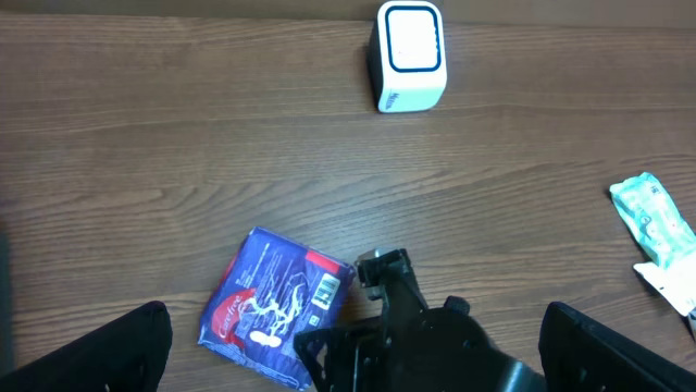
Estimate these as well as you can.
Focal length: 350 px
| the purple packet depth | 14 inches |
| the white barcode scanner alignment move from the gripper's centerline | 3 inches right, 1 inch up |
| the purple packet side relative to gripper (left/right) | Left |
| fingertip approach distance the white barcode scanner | 16 inches |
